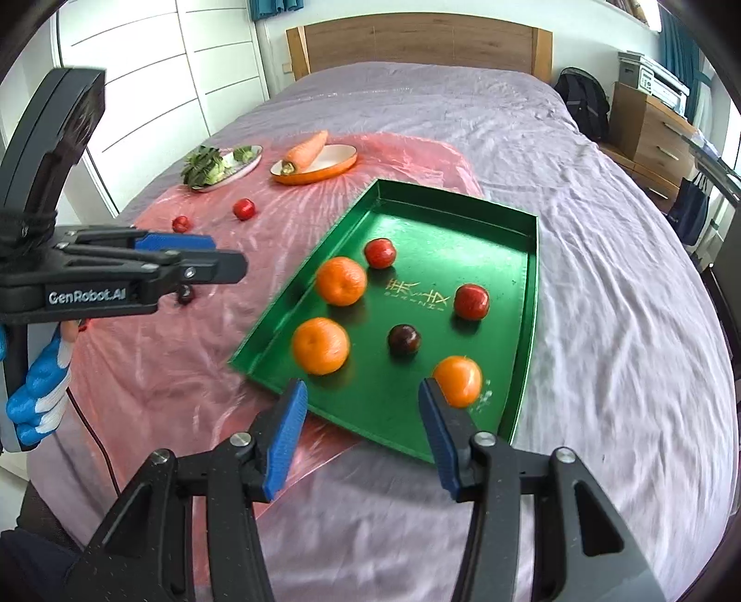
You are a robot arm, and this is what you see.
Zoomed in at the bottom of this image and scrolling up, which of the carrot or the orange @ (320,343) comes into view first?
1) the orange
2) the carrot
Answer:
1)
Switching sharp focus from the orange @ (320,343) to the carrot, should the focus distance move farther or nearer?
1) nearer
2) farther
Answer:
2)
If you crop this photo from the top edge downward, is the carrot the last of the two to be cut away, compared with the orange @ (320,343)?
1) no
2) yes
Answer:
1)
